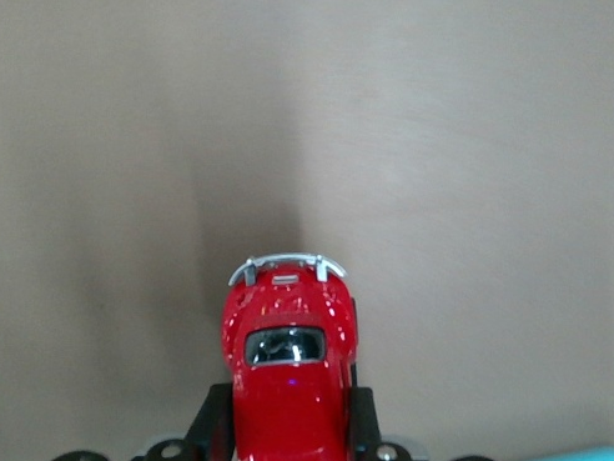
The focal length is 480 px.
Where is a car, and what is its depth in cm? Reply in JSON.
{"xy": [288, 332], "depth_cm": 14.9}
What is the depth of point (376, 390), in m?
0.245
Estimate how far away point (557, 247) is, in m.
0.239
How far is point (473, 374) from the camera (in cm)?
24.6
